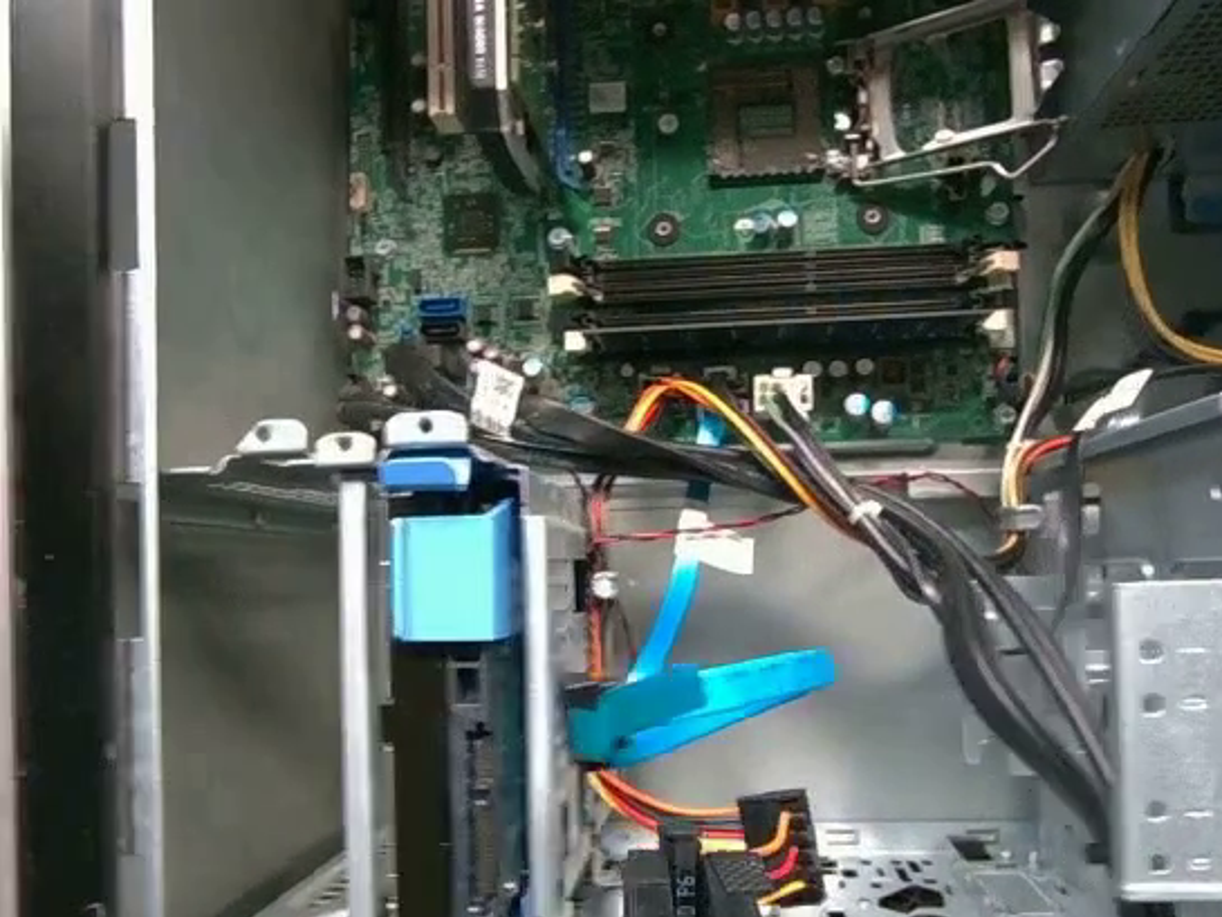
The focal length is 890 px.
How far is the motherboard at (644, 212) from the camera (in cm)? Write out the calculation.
Actual size ~ 24.3 cm
Opposite edges: (349, 204), (1016, 224)
Apparent size = sqrt((1016 - 349)**2 + (224 - 204)**2) = 667 px
Depth = focal length * actual size / apparent size = 890 * 24.3 / 667 = 32.4 cm
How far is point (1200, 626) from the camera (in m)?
0.166
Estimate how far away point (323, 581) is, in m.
0.317
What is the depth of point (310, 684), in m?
0.302
